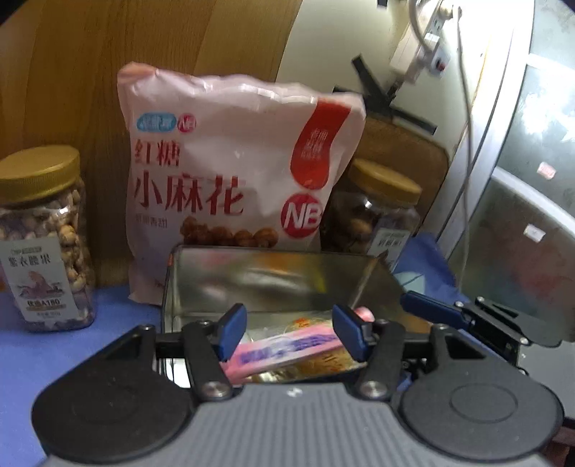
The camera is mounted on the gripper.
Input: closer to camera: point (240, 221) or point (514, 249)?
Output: point (240, 221)
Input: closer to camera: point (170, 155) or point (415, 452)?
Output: point (415, 452)
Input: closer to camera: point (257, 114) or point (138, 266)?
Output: point (257, 114)
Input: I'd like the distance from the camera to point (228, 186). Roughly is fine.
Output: 207mm
